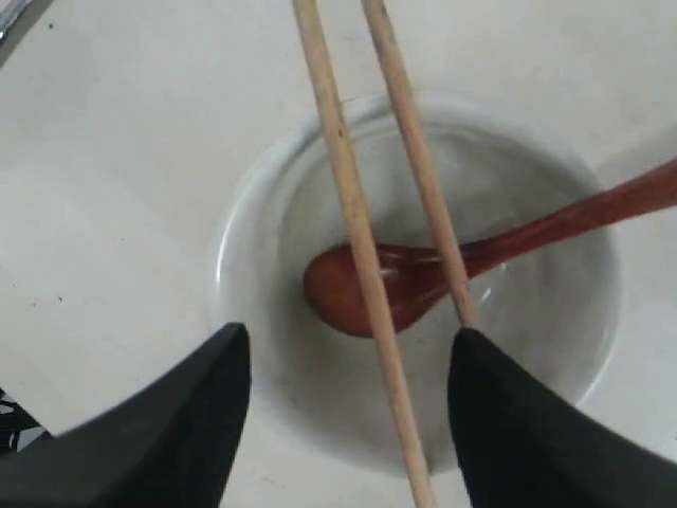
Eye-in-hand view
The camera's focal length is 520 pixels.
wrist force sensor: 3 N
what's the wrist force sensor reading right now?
3 N
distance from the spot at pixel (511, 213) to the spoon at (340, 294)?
7.0cm
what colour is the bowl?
the bowl is white.
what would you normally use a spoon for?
scooping, stirring or eating food
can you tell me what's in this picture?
a reddish-brown wooden spoon rests in a white bowl on a pale surface, with two thin wooden sticks across it and dark gripper fingers at the bottom edge.
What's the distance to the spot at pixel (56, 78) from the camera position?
19.7cm
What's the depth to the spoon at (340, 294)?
18.6cm
